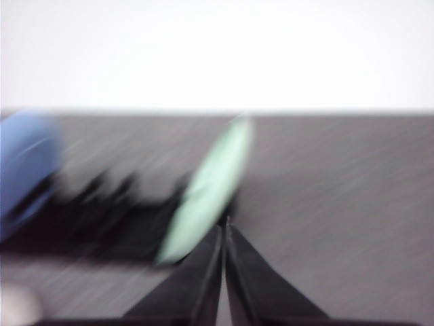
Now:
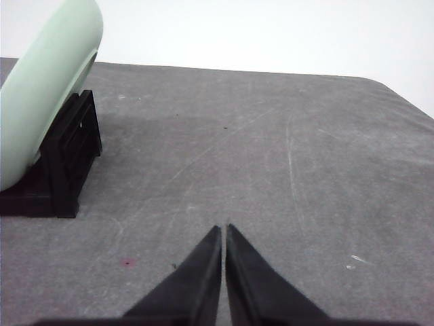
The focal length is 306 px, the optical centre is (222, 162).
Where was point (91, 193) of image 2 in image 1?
hidden
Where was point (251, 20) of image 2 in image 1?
[352, 76]
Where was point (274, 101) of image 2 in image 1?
[376, 157]
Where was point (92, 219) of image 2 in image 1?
hidden
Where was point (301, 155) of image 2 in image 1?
[402, 225]
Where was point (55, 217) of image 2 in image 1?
hidden
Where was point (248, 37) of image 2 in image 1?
[349, 90]
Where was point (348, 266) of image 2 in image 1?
out of view
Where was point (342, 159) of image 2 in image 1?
out of view
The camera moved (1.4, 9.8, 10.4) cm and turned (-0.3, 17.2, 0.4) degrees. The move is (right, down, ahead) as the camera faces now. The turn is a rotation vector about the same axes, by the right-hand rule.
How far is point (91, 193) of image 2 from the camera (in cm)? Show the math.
Same point in image 1: hidden, so can't triangulate
Depth by eye: about 31.4 cm
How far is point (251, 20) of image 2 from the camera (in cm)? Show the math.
Same point in image 1: (352, 76)
Lens distortion: small
Corrected for the turn = (352, 76) rotated by (0.3, -17.2, -0.4) degrees = (253, 80)
Shift in y = 80 - 20 = 60 px
Pixels from centre = 80 - 162 = -82 px
Depth = (focal length * move down - pixels from centre * move ahead) / shift = (306 * 9.8 - (-82) * 10.4) / 60 = (2998.8 - (-852.8)) / 60 = 3851.6 / 60 = 64.2 cm
